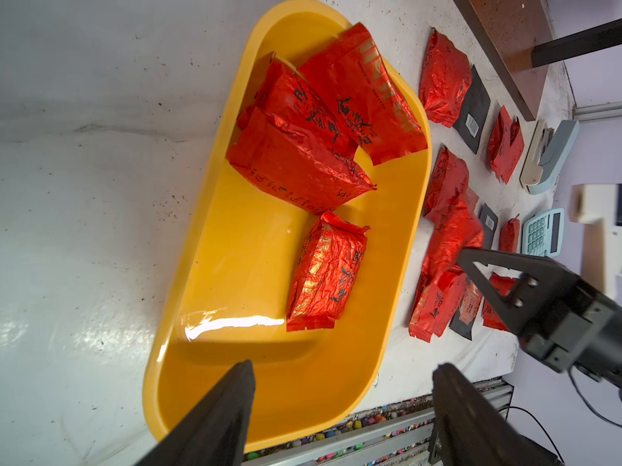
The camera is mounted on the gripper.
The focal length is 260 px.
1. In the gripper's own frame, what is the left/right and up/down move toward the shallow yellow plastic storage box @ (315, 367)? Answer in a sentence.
To line the gripper up with the shallow yellow plastic storage box @ (315, 367) in its own frame, it should move 2.8 cm left and 12.1 cm down.
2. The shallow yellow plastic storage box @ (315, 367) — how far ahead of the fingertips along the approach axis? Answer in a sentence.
Along the tool axis, the shallow yellow plastic storage box sits beyond the tool tip by 9.5 cm.
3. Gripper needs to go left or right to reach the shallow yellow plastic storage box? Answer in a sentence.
To reach the shallow yellow plastic storage box, the hand has to go left.
